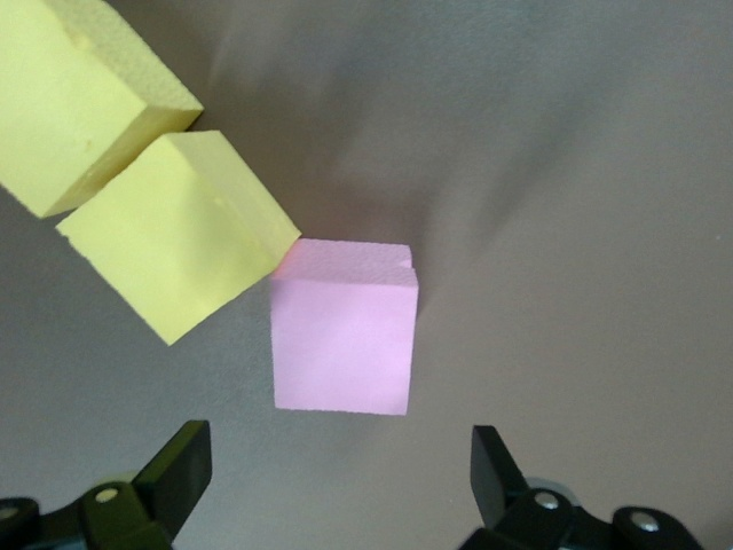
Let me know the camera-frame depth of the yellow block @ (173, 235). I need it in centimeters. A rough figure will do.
17 cm
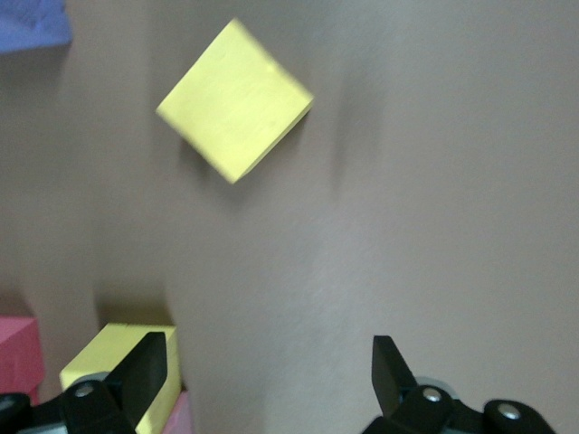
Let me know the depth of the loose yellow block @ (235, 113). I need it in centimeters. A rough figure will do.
19 cm
